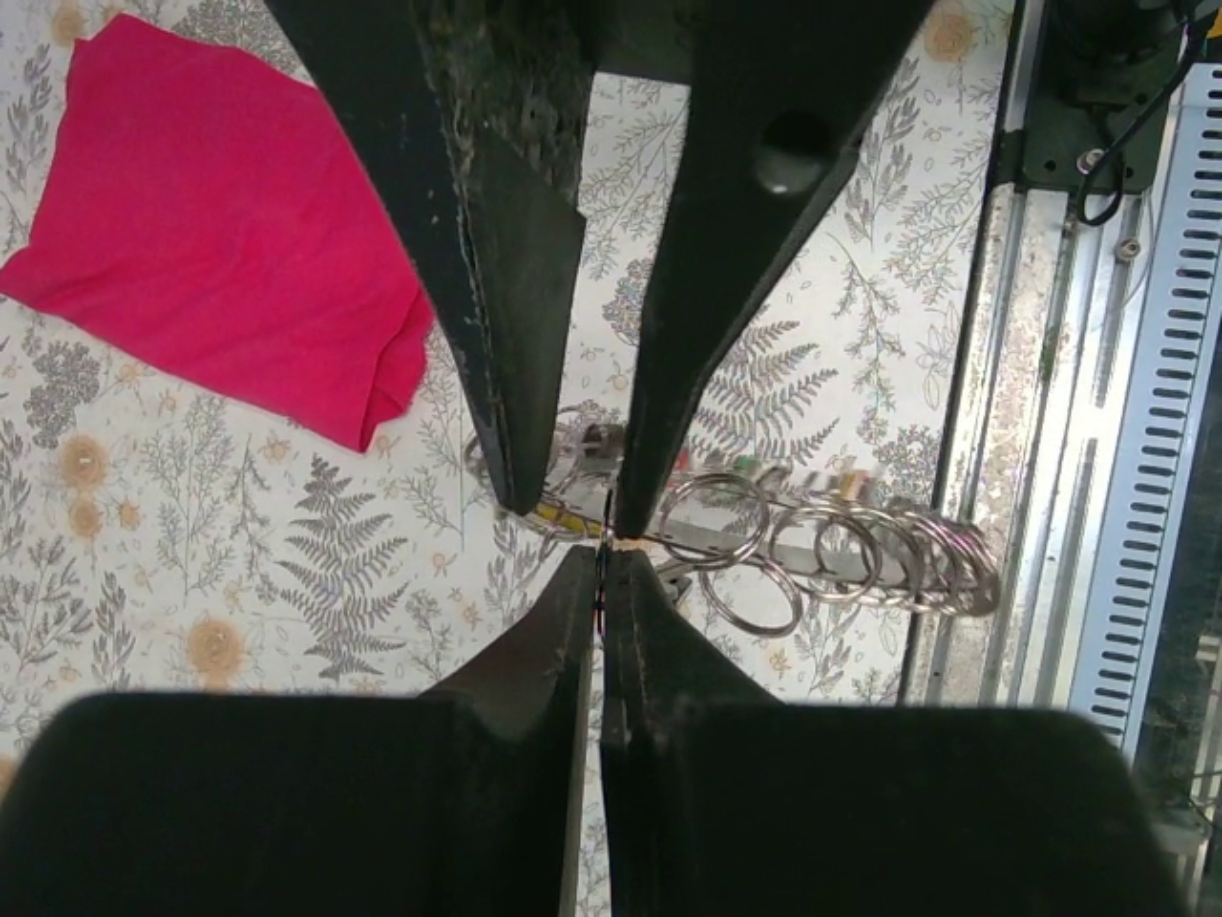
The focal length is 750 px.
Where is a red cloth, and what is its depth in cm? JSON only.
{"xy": [214, 237], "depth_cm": 50.1}
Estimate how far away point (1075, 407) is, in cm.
42.6
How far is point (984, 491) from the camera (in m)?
0.437
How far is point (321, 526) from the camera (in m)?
0.514
